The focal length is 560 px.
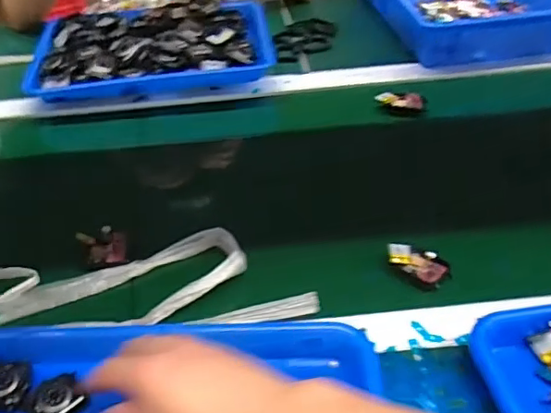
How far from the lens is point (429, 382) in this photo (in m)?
0.425

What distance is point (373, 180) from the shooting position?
173.7cm

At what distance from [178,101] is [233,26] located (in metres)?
0.147

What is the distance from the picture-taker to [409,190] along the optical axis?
1.701 meters

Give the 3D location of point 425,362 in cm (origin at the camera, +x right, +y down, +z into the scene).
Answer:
(12.0, 12.6, 44.1)

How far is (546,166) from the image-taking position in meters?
1.484

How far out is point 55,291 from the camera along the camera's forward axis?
499 mm

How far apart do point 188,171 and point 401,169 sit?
2.799 feet

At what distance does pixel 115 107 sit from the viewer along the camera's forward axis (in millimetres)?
767

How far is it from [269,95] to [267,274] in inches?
12.87

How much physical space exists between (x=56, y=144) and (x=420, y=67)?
53.7 cm

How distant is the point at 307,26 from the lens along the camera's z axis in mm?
913

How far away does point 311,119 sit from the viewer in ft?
2.579

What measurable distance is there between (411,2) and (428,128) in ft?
2.676

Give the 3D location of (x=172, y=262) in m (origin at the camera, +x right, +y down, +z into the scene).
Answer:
(-0.101, 0.056, 0.533)

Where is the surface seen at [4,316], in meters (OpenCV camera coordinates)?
(-0.244, 0.099, 0.476)

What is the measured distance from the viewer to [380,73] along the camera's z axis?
0.815 m
